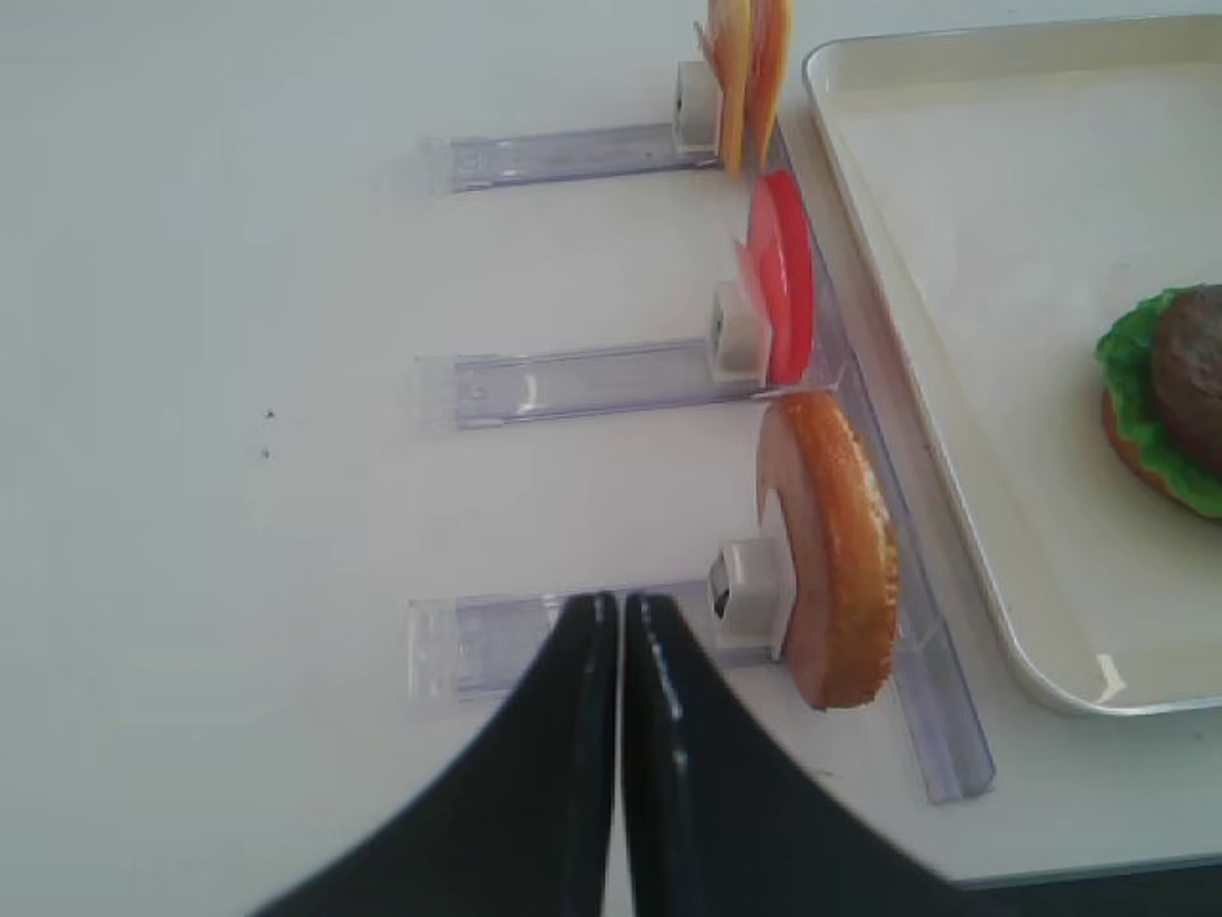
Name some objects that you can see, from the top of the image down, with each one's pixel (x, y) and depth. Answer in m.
1. orange toy cheese slice: [726, 39]; 0.428 m
2. orange toy cheese slice: [758, 44]; 0.424 m
3. white tray: [1012, 193]; 0.460 m
4. red toy tomato slice: [778, 241]; 0.341 m
5. green toy lettuce: [1123, 352]; 0.371 m

